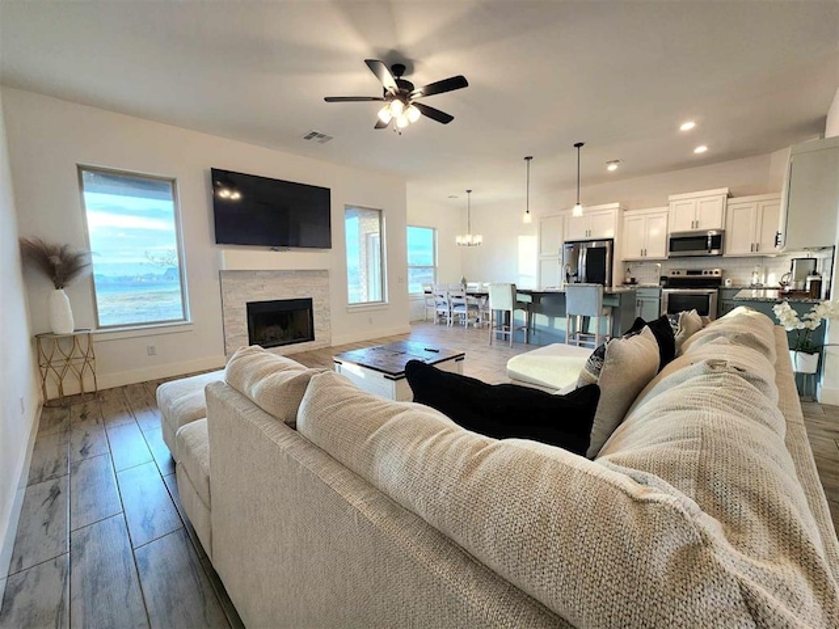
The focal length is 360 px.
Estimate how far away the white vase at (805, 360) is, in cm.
306.4
